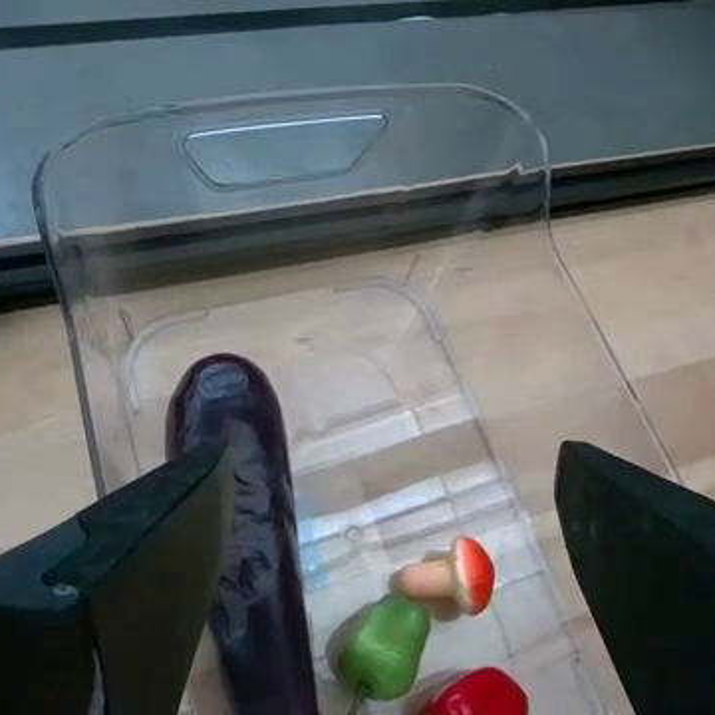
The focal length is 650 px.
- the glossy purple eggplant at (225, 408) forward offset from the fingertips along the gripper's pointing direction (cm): 11.7
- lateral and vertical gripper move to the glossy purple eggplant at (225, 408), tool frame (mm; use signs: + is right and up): (-50, -39)
